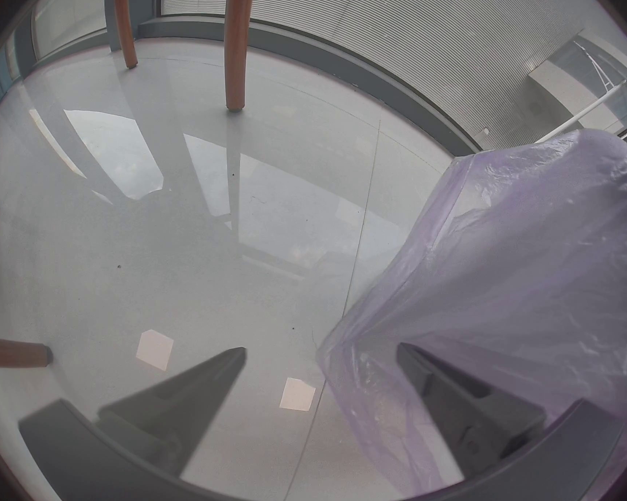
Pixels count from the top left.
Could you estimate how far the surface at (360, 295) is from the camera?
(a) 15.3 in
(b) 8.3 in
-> b
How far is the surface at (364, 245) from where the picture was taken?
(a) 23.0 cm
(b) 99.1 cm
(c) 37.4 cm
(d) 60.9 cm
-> a
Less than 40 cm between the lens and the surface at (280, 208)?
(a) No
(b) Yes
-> b
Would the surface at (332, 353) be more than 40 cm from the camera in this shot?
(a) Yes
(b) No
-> b
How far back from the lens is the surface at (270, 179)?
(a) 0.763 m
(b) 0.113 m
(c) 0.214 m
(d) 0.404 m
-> c
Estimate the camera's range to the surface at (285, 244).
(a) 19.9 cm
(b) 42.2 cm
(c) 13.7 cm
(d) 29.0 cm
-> a
